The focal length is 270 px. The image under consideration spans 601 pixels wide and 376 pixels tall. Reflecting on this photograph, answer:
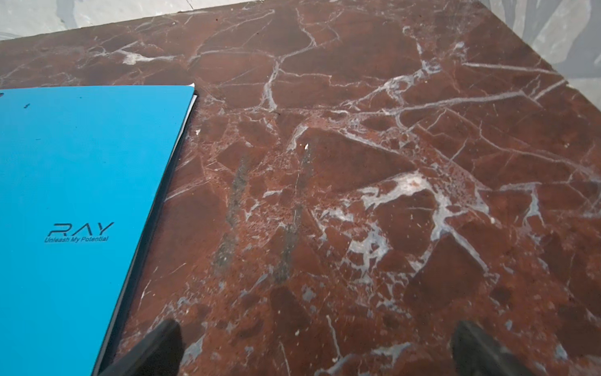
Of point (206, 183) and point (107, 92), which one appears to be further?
point (107, 92)

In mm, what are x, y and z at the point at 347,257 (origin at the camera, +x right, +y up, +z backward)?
(30, -41, -174)

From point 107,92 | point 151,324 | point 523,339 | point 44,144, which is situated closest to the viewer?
point 523,339

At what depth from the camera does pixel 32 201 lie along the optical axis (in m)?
0.217

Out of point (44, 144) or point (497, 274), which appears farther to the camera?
point (44, 144)

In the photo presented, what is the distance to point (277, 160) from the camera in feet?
0.733

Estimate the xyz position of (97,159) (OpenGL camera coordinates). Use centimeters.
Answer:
(-16.7, 2.2, -23.5)

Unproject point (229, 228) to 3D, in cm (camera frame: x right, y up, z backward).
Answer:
(-4.9, -2.6, -19.5)

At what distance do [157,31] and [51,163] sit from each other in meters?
0.218

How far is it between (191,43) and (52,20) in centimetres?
25.0

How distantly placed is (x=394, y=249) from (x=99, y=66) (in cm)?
37.7

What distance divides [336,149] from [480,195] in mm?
109

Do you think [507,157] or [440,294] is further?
[507,157]

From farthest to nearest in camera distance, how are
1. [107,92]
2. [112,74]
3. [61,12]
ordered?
[61,12], [112,74], [107,92]

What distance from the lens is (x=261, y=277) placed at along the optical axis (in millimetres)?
174

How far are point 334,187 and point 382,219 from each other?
0.040m

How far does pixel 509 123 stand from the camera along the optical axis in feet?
0.709

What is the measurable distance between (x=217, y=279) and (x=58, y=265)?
0.104 m

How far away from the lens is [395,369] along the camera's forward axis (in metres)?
0.141

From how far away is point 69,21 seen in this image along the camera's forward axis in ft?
1.364

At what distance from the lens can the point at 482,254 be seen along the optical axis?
0.165 meters

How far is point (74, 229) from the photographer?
0.655ft

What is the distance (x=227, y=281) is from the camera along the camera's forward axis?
17.5cm
